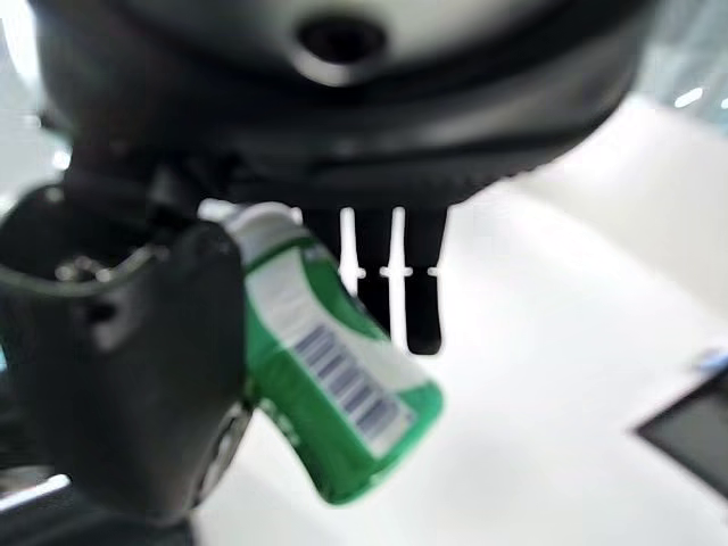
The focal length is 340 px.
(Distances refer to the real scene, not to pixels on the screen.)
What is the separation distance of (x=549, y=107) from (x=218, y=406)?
8.5 cm

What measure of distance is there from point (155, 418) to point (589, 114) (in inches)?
3.64

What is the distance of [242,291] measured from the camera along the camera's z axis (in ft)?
0.24

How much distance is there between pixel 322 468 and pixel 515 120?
0.09 m

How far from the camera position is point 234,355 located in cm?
7.6

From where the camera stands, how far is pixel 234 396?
0.08 meters

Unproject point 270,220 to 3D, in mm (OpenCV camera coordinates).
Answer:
(-25, -18, 94)

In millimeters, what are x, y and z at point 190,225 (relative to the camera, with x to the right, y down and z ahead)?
(-31, -11, 63)

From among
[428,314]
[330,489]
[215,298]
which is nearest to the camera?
[215,298]

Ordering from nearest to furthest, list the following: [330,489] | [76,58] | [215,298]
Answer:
[76,58] < [215,298] < [330,489]

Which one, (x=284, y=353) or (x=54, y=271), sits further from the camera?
(x=284, y=353)

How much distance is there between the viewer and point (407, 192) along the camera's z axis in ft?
0.25

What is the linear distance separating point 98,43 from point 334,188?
4.1 centimetres

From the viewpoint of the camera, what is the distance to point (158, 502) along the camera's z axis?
71mm

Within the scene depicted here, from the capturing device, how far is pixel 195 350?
66 millimetres

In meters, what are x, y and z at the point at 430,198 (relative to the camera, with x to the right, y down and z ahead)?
(0.016, -0.020, 0.081)

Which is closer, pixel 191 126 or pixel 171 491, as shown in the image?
pixel 191 126

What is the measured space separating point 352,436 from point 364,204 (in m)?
0.06

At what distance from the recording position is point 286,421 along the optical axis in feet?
0.31

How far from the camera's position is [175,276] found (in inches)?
2.34

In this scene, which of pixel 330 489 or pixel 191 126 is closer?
pixel 191 126

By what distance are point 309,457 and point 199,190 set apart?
0.239 feet

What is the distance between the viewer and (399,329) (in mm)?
154
